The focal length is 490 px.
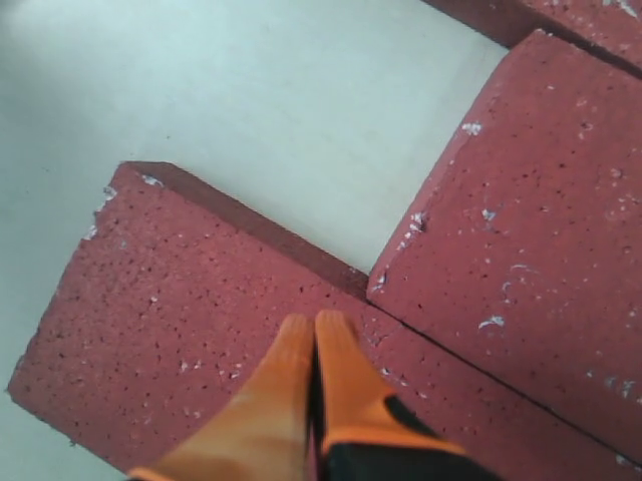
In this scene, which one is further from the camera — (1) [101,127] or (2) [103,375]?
(1) [101,127]

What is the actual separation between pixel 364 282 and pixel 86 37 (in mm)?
184

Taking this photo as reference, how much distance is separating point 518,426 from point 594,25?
151 mm

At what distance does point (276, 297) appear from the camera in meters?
0.20

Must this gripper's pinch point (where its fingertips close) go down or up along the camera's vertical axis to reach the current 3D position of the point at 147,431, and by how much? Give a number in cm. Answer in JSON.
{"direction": "down", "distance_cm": 5.8}

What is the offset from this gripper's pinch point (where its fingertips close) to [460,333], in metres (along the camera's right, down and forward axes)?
(0.055, 0.012, 0.071)

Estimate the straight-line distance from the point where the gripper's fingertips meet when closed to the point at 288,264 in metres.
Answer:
0.08

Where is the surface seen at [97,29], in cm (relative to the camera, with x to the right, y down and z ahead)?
(-11.0, -9.4, 24.8)

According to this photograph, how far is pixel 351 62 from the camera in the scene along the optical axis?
0.23m

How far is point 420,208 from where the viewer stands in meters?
0.19

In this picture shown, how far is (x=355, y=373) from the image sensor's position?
0.09 m

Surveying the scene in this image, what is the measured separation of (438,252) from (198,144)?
13.1 cm

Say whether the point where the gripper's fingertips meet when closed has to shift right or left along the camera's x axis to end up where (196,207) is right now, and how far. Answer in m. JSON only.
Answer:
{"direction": "left", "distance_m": 0.049}

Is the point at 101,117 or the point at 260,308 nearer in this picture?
the point at 260,308

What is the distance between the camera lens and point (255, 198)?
0.25 meters

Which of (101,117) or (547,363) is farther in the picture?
(101,117)

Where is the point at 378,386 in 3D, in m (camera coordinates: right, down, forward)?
(0.010, 0.029, 0.084)

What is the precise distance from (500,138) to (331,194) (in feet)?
0.28

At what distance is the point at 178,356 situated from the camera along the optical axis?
8.12 inches

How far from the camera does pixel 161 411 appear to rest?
0.689 ft

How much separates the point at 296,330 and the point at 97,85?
0.20m

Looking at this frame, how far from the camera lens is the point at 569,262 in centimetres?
18.4

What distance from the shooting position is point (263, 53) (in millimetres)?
239

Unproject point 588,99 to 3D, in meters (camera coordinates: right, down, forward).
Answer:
(0.097, -0.043, 0.179)

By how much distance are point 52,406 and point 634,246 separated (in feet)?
0.80
